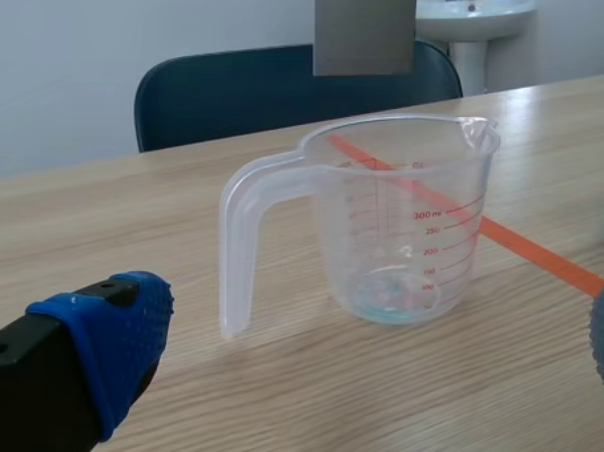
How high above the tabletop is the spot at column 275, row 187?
81 millimetres
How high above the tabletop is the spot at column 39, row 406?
107 millimetres
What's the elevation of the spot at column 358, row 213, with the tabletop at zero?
68 millimetres
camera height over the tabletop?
157 millimetres
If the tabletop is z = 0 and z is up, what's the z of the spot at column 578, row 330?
0 millimetres
